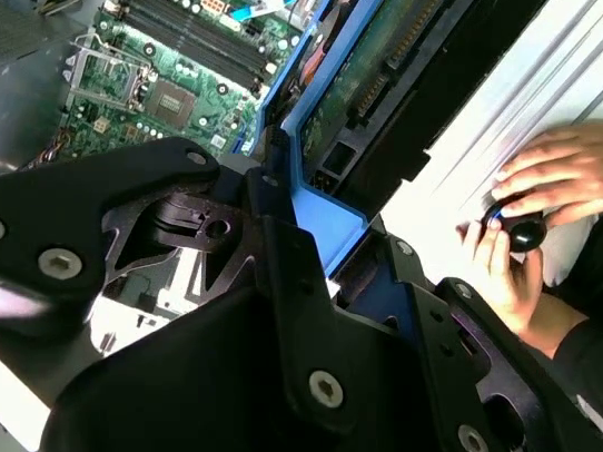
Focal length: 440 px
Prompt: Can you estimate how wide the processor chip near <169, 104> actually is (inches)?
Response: 1.5 in.

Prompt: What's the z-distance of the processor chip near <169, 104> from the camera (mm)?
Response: 428 mm.

